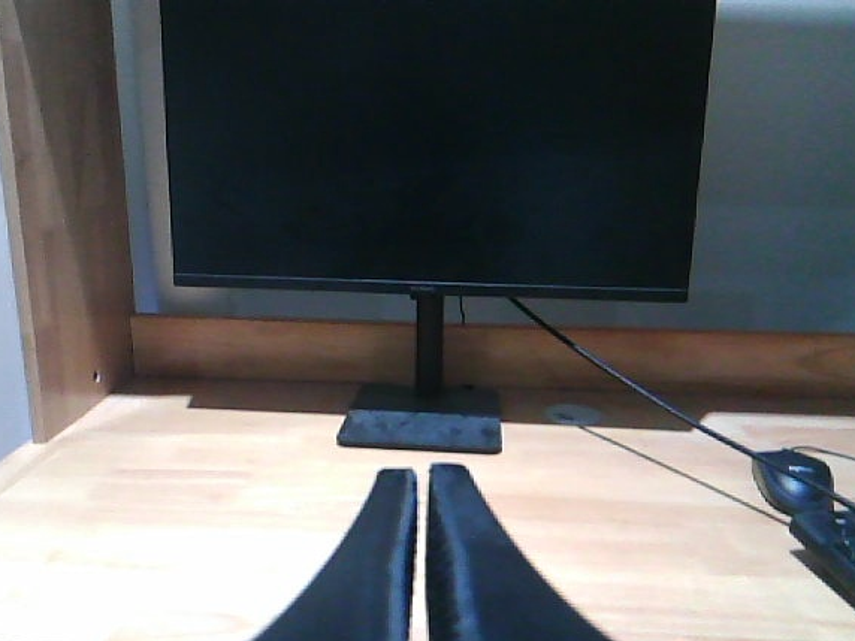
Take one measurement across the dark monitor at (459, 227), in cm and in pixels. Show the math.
Actual size ≈ 52.8 cm
Edge pixels: (171, 227), (694, 227)
Apparent size = 694 - 171 = 523 px
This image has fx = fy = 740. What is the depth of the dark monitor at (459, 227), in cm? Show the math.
Distance = focal length · actual size / apparent size = 740 · 52.8 / 523 = 74.7 cm
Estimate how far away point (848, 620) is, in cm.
50.8
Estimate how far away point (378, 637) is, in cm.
7.1
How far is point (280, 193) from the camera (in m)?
0.755
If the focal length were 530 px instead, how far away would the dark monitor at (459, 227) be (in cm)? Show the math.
Distance = focal length · actual size / apparent size = 530 · 52.8 / 523 = 53.5 cm
